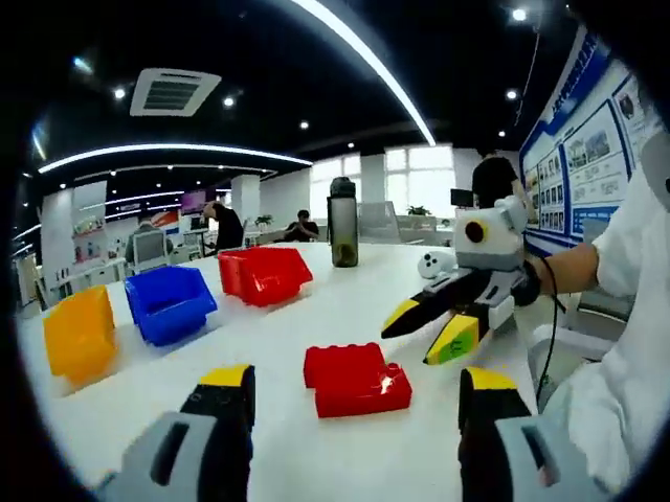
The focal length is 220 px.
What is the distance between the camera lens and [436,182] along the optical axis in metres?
4.481

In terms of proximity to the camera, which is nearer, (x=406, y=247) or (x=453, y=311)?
(x=453, y=311)

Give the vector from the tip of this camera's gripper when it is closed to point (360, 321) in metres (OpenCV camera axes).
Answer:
(0.017, 0.017, 0.150)

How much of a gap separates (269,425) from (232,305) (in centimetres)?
26.3

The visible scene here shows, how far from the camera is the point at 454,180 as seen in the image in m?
4.297

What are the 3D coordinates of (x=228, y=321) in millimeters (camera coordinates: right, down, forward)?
(-172, 76, 275)

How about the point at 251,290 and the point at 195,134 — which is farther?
the point at 195,134

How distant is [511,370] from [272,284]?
32.9 centimetres

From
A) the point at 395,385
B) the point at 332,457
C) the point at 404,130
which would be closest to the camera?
the point at 332,457

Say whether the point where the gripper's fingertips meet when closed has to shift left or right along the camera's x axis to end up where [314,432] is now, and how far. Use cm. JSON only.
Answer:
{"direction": "left", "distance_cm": 2.0}

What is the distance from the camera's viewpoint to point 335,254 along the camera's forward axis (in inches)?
23.03

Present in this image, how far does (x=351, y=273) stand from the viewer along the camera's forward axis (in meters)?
0.523

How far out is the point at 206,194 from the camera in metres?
2.532

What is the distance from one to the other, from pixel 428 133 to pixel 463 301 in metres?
4.457

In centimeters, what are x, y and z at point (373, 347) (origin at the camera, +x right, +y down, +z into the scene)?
(2.0, 6.6, 17.4)

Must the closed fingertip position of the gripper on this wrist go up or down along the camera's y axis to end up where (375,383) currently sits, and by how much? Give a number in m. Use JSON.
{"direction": "down", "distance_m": 0.026}

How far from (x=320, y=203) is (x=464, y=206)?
11.484 feet

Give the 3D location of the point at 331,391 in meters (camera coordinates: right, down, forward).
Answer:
(-0.012, 0.080, 0.126)

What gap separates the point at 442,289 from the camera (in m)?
0.212

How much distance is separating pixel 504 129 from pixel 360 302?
4.806 m

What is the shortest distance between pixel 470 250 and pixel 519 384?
0.143 meters

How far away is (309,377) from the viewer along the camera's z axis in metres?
0.153

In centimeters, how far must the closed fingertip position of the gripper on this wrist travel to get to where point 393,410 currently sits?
5.9

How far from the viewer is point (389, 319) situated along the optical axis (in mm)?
202

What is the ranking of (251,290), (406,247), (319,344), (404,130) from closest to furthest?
1. (319,344)
2. (251,290)
3. (406,247)
4. (404,130)

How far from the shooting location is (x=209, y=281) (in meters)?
0.488

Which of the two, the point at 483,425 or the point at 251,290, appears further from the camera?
the point at 251,290
